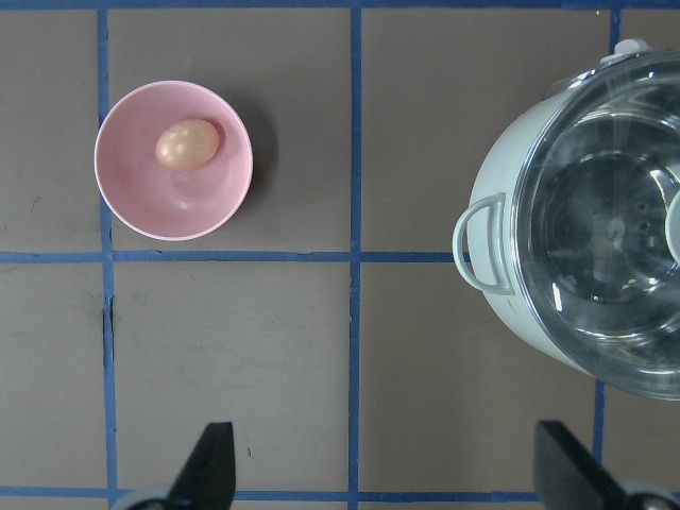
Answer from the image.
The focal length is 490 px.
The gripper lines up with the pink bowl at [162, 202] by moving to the left.
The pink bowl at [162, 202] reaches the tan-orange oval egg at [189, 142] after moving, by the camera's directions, 3.2 cm right, 5.1 cm up and 2.0 cm back.
